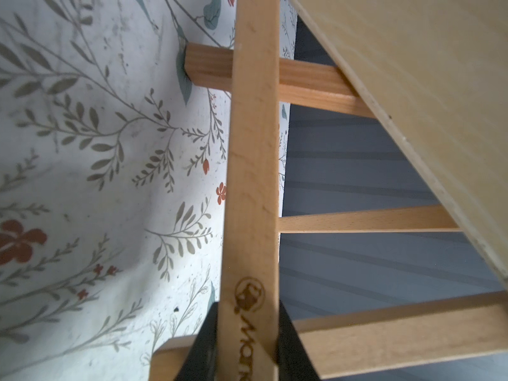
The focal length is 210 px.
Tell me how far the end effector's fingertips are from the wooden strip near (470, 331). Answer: Close to 96 millimetres.
